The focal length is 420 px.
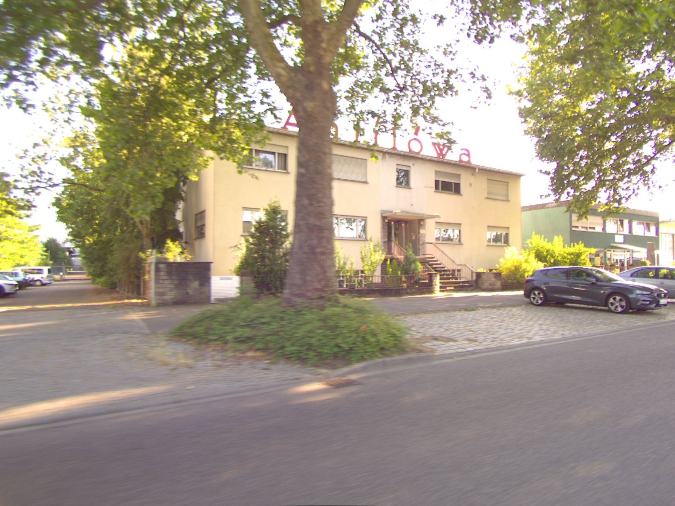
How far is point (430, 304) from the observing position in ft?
49.1

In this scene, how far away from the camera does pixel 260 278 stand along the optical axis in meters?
15.4

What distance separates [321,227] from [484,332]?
467 cm

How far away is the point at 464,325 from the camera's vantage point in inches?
409

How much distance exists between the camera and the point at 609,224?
4115cm

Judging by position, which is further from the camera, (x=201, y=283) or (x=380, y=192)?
(x=380, y=192)

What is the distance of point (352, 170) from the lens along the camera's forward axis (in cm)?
2382

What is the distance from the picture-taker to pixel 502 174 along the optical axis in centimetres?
3071

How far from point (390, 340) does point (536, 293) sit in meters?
10.8

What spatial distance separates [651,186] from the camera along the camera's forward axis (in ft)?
75.4

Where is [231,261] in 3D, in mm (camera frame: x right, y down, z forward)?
(-5096, 409, 19880)

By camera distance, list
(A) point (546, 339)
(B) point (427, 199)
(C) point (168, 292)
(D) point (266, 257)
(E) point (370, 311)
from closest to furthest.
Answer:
(E) point (370, 311) → (A) point (546, 339) → (C) point (168, 292) → (D) point (266, 257) → (B) point (427, 199)

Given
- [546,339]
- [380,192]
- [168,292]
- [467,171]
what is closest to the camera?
[546,339]

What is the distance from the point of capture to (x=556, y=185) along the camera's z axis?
21.5 m

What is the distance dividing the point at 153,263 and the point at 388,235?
1697 centimetres

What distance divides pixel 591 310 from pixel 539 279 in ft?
7.47

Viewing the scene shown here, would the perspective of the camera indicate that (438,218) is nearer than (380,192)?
No

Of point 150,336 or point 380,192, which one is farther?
point 380,192

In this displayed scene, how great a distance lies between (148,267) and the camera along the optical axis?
14.6 meters

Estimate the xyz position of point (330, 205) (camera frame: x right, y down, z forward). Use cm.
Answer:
(-14, -88, 808)

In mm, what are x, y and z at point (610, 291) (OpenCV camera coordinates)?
(8783, 1178, 13505)

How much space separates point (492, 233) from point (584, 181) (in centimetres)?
1086

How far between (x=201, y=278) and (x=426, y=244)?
52.8 ft
